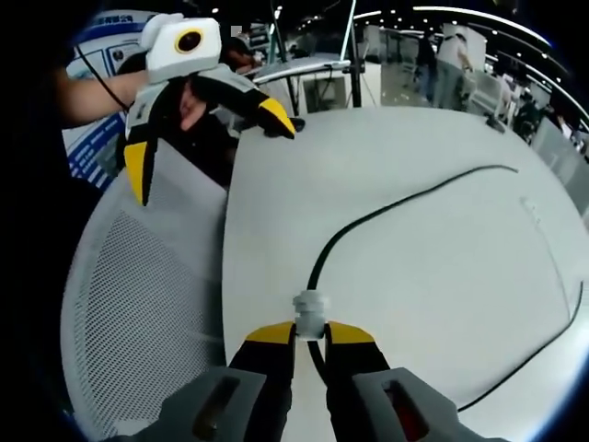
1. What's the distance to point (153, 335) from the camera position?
145 mm
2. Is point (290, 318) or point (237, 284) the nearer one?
point (290, 318)
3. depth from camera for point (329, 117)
456 mm
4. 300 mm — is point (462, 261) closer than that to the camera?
yep
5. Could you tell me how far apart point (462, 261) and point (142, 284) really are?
392 mm
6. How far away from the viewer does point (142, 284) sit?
162 mm
